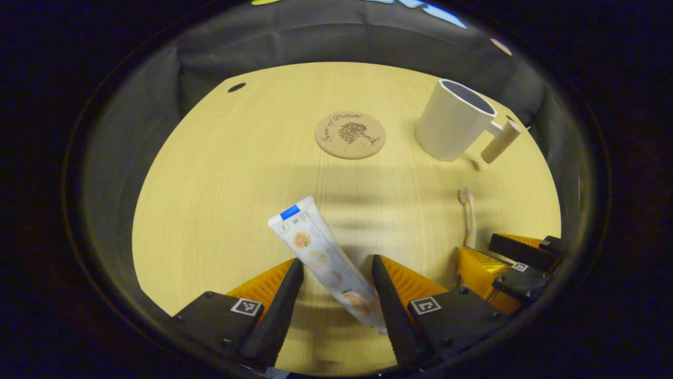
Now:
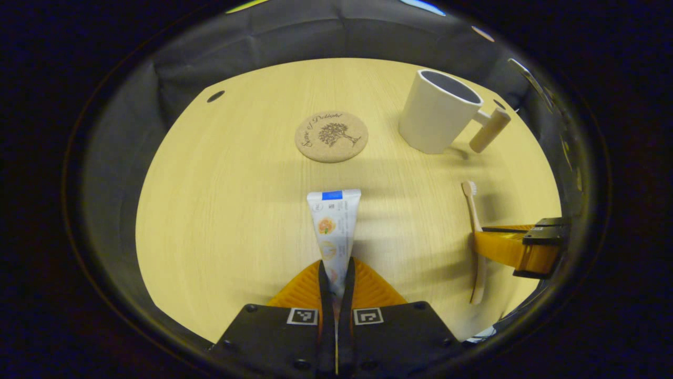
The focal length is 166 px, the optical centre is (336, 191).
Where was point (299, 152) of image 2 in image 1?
[318, 146]
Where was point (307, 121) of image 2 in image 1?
[327, 118]
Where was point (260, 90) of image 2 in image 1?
[282, 85]
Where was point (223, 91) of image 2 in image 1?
[244, 84]
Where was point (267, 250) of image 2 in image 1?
[273, 240]
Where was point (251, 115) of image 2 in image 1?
[271, 108]
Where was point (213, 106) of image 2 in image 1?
[232, 97]
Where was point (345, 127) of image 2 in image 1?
[364, 127]
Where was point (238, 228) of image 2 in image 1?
[247, 215]
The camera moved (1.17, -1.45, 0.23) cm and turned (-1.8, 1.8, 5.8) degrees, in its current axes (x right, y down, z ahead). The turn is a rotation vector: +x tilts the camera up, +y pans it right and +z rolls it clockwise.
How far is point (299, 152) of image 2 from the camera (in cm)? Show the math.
In image 1: (318, 146)
Lens distortion: too large to triangulate
Estimated depth ≈ 25.1 cm
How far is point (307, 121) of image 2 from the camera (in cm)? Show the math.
In image 1: (327, 118)
Lens distortion: too large to triangulate
Estimated depth ≈ 27.5 cm
